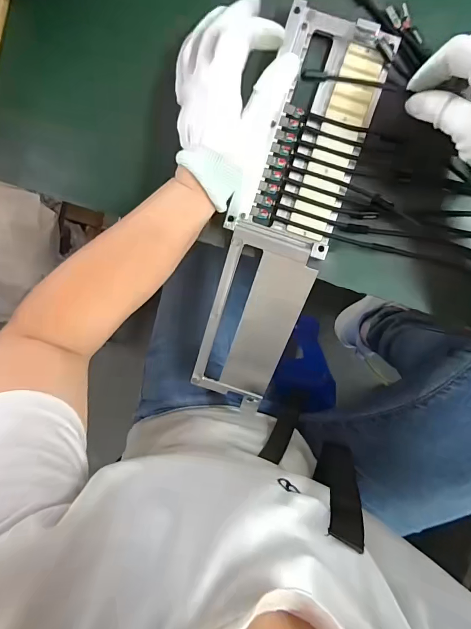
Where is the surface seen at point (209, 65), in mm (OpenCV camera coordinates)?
(-20, -191, 273)

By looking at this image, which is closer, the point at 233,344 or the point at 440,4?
the point at 233,344

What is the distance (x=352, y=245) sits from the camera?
0.337 m

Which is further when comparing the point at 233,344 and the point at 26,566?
the point at 233,344

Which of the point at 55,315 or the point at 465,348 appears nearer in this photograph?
the point at 55,315

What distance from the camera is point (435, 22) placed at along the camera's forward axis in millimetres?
496

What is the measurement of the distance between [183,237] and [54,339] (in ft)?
0.479

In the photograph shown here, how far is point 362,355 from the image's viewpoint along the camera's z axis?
2.341ft

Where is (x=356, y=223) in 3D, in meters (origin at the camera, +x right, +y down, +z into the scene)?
(0.115, -0.087, 0.341)

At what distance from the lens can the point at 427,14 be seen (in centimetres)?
49.7

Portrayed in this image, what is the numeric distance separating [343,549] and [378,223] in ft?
0.875

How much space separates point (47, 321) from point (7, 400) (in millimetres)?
86

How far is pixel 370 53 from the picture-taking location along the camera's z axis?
0.315 metres

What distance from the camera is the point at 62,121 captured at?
0.401m

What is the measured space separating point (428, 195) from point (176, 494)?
34.9 centimetres

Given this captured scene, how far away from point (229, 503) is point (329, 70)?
37.1 cm

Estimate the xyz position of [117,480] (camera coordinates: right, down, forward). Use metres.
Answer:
(-0.082, 0.115, 0.250)

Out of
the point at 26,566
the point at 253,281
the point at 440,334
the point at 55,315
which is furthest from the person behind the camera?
the point at 440,334

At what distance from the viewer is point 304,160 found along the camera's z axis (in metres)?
0.331

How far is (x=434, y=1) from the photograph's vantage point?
0.487 meters

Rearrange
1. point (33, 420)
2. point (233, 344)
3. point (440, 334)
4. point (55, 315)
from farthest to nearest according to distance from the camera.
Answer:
point (440, 334), point (233, 344), point (55, 315), point (33, 420)

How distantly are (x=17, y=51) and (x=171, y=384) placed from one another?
1.341 ft

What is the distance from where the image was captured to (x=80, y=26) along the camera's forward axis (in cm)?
39.4
